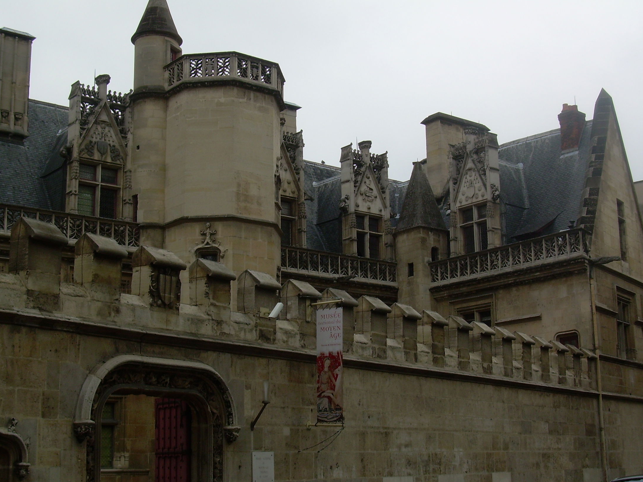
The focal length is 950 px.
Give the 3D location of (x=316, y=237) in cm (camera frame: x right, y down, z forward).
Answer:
(-14, -12, 2786)

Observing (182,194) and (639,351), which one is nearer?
(182,194)

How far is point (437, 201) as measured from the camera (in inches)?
1163

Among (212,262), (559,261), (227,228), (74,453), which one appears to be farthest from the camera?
(559,261)

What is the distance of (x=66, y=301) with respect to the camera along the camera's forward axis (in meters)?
11.3

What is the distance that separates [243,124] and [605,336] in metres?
10.7

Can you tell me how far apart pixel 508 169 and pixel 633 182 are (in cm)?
390

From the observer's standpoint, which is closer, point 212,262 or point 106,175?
point 212,262

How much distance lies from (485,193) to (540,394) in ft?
25.1

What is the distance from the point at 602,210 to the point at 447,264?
4447 millimetres

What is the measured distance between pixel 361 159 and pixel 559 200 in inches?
227

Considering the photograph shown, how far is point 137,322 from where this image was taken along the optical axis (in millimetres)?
12132

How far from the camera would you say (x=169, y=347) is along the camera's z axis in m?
12.5

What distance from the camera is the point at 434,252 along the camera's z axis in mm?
27387

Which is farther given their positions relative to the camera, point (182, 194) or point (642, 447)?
point (642, 447)

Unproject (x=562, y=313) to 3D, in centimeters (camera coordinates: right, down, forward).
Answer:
(610, 183, 2396)

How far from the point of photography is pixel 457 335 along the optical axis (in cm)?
1818

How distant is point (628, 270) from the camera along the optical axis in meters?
26.0

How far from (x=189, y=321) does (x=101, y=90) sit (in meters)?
11.3

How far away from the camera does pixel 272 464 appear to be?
13.6m

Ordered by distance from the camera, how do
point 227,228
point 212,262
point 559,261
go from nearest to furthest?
point 212,262, point 227,228, point 559,261

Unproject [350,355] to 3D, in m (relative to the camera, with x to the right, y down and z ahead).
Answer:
(0.47, 1.84, 15.22)

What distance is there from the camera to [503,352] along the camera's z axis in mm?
19646
